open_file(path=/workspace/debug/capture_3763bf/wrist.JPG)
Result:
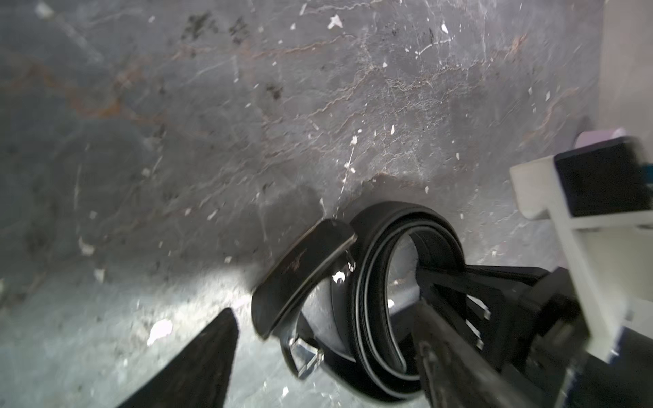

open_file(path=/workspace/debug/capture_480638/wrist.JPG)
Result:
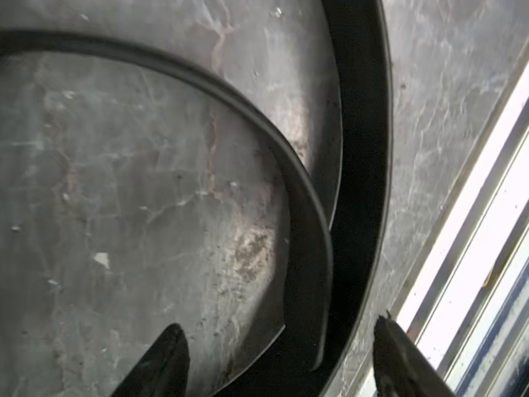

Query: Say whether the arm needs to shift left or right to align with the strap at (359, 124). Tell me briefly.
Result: Right, judging by the image.
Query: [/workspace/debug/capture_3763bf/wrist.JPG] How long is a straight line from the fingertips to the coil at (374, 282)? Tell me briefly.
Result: The fingertips are 5 centimeters from the coil at (374, 282).
